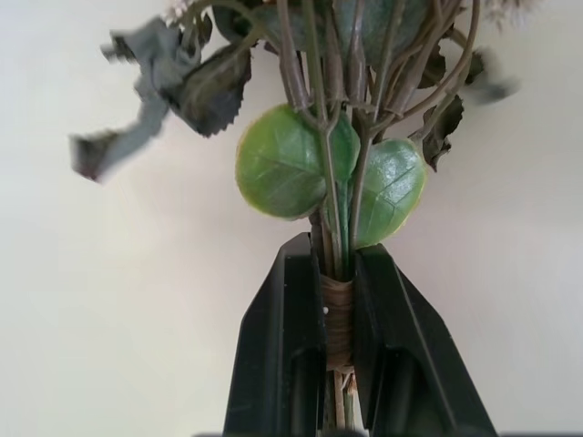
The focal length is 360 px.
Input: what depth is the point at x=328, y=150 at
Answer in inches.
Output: The camera is separated from the point at x=328, y=150 by 2.9 in.
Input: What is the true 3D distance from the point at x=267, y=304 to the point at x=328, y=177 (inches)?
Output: The straight-line distance between the point at x=267, y=304 and the point at x=328, y=177 is 1.1 in.
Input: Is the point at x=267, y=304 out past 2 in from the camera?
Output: Yes
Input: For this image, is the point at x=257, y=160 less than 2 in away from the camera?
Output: No
